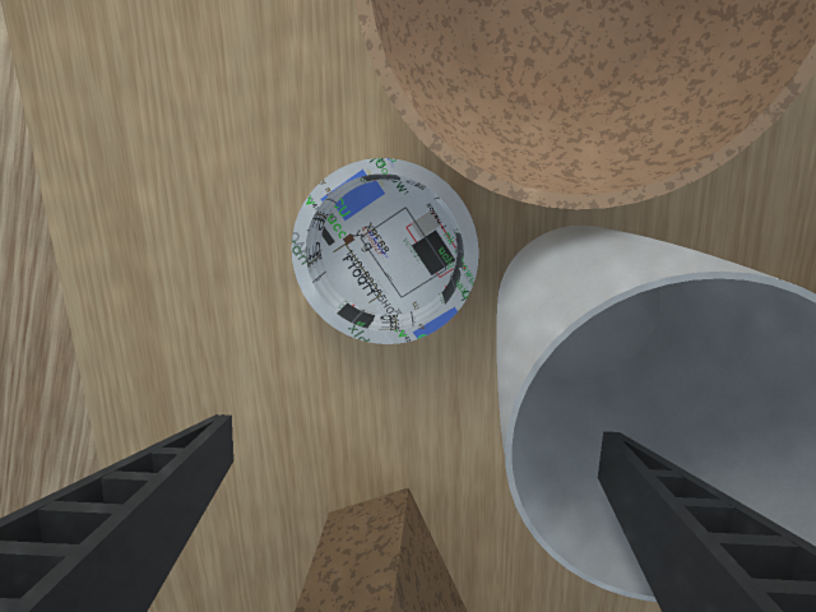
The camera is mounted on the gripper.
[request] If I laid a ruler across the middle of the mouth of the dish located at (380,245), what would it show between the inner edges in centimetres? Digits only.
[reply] 5.3
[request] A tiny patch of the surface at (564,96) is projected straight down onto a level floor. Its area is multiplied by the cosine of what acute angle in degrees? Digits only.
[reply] 0
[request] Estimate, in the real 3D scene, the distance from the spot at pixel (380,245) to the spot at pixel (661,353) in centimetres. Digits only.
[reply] 10.0
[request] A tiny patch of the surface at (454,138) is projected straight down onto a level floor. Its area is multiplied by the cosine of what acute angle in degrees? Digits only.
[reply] 73
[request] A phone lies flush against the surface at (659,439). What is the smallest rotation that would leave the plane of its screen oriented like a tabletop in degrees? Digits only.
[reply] 86
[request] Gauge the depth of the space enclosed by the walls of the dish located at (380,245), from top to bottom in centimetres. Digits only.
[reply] 1.1
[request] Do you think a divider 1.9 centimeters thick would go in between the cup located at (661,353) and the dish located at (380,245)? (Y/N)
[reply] N.
